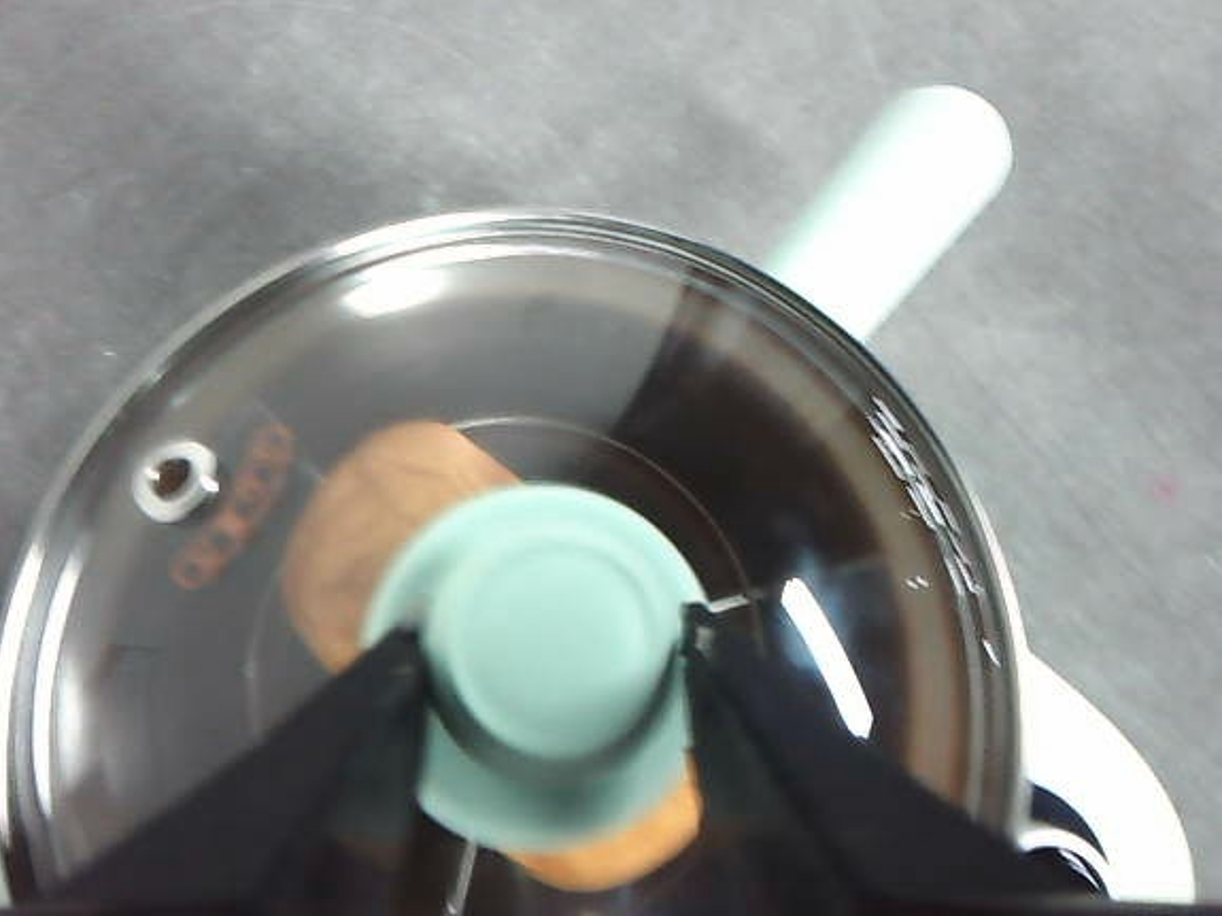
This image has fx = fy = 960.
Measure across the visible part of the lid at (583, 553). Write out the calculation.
Physical size ≈ 15.8 cm
Opposite edges: (26, 553), (993, 553)
Size in pixels = 993 - 26 = 967 px
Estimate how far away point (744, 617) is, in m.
0.182
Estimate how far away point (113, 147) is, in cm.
33.7
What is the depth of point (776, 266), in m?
0.211
